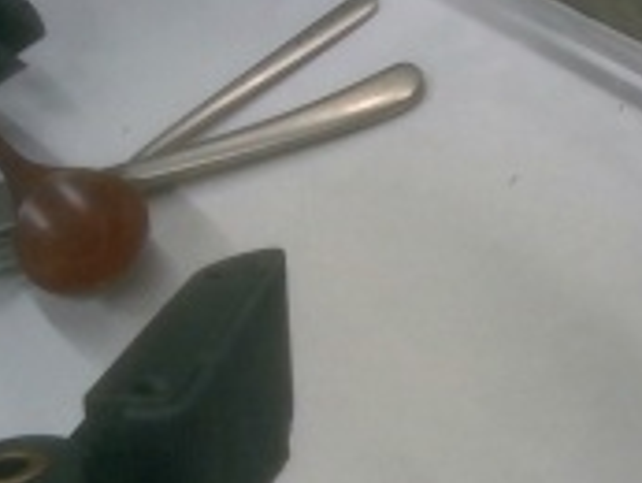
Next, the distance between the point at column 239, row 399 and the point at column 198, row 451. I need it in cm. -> 1.1 centimetres.
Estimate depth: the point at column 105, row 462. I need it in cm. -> 6.9 centimetres.
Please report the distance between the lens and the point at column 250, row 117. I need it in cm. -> 29.9 centimetres.
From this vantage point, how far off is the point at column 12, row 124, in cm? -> 33.4 centimetres.
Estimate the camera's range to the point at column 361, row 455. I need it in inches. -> 8.6 inches.
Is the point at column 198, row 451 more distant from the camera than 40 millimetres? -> Yes.
